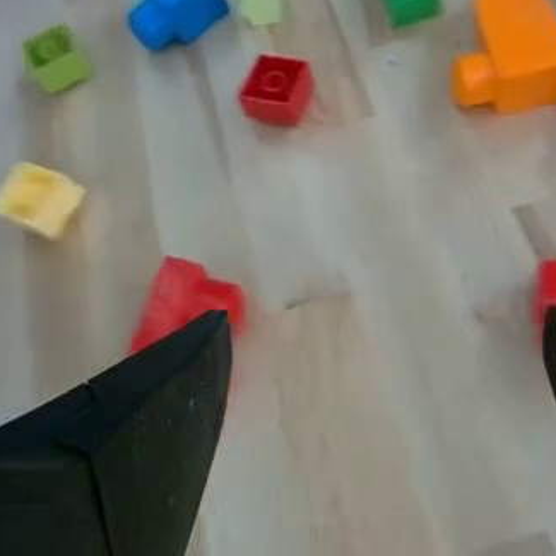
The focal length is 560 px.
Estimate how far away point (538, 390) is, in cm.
23.8
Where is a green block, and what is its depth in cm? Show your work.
Pixel: (55, 60)
Edge pixels: (42, 34), (68, 86)
Size in pixels = √((68 − 42)² + (86 − 34)²) = 58 px
Physical size ≈ 3.8 cm
Depth = focal length × physical size / size in pixels = 560 × 3.8 / 58 = 36.7 cm
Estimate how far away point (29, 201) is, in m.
0.299
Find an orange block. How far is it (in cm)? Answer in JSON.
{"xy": [519, 76], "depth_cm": 27.2}
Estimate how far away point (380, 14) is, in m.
0.342
